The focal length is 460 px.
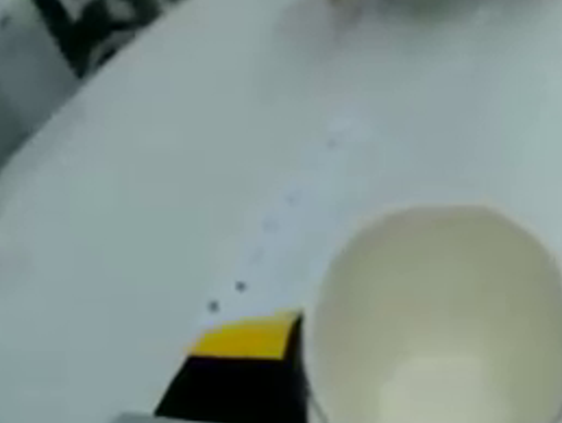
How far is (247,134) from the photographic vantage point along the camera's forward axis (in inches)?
23.46

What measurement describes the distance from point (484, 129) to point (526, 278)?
1.325 ft

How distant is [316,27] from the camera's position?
73.0cm

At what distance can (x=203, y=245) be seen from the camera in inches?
19.55

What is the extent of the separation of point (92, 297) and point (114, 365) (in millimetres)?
96

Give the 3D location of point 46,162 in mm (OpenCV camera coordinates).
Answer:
(-417, -61, 740)

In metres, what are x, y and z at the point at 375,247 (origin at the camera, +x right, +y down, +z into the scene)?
(0.025, 0.010, 0.123)

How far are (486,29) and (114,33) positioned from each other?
2.598m

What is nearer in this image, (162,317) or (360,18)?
(162,317)

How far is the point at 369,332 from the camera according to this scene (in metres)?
0.115

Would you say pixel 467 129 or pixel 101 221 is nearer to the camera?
pixel 467 129

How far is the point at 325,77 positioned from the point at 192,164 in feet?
0.715

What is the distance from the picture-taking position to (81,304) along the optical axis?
19.78 inches

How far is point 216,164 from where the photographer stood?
0.576m

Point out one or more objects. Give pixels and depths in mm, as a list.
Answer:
- white table (554, 86): 467 mm
- paper cup (441, 336): 112 mm

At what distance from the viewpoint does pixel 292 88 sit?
631 millimetres

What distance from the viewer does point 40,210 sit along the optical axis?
0.653m
